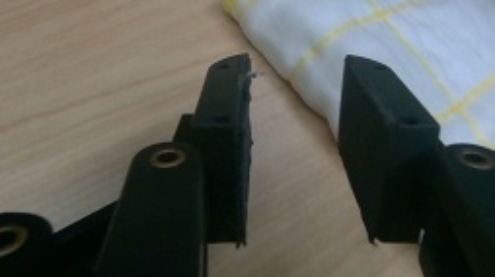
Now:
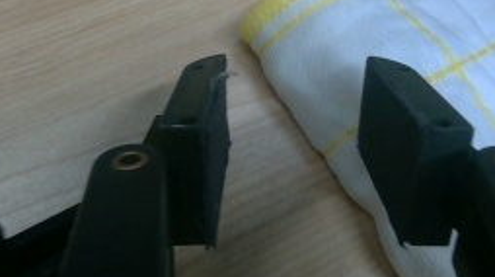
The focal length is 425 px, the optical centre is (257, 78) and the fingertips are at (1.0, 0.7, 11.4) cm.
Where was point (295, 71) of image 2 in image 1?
[263, 25]
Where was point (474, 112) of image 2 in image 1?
[394, 44]
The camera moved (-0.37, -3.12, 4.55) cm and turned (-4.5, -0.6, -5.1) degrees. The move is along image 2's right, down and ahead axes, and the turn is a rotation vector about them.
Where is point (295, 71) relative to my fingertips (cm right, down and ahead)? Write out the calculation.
In image 1: (263, 25)
Lens distortion: small
With the camera's turn undone = (263, 25) rotated by (4.5, 0.6, 5.1) degrees = (274, -8)
Parallax in y = -8 - 71 = -79 px
Pixels from centre = -8 - 78 = -86 px
Depth = (focal length × move down - pixels from centre × move ahead) / parallax = (425 × (-3.12) - (-86) × 4.55) / (-79) = (-1326 - (-391.3)) / (-79) = -934.7 / (-79) = 11.8 cm
Right of the camera = (x - centre x) × depth / focal length = (295 - 257) × 11.8 / 425 = 1.1 cm
Down from the camera = (y - centre y) × depth / focal length = (71 - 78) × 11.8 / 425 = -0.2 cm
Offset = (right, down, depth) - fingertips = (1.1, -0.2, 11.8) - (1.0, 0.7, 11.4) = (0.1, -0.9, 0.4) cm
Between the fingers? maybe
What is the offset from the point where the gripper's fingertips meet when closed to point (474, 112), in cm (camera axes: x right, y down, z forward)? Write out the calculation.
In image 1: (394, 44)
Lens distortion: small
With the camera's turn undone = (394, 44) rotated by (4.5, 0.6, 5.1) degrees = (404, 23)
Parallax in y = 23 - 112 = -89 px
Pixels from centre = 23 - 78 = -55 px
Depth = (focal length × move down - pixels from centre × move ahead) / parallax = (425 × (-3.12) - (-55) × 4.55) / (-89) = (-1326 - (-250.25)) / (-89) = -1075.75 / (-89) = 12.1 cm
Right of the camera = (x - centre x) × depth / focal length = (474 - 257) × 12.1 / 425 = 6.2 cm
Down from the camera = (y - centre y) × depth / focal length = (112 - 78) × 12.1 / 425 = 1.0 cm
Offset = (right, down, depth) - fingertips = (6.2, 1.0, 12.1) - (1.0, 0.7, 11.4) = (5.2, 0.3, 0.7) cm
Between the fingers? no
